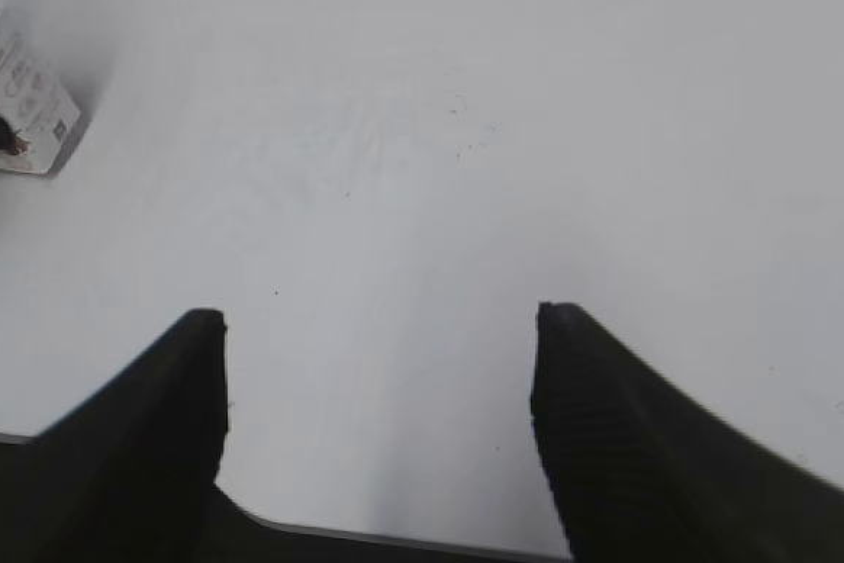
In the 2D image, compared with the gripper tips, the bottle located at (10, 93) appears higher.
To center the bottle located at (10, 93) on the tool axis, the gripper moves 20cm to the left and 3cm down.
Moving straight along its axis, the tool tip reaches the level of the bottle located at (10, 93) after 30cm.
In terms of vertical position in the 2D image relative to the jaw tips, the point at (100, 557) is further down.
